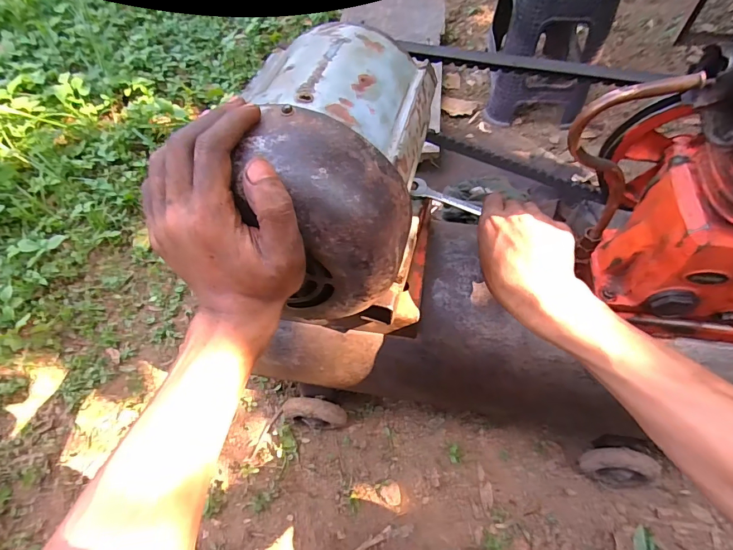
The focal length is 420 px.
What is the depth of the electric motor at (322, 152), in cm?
32.0
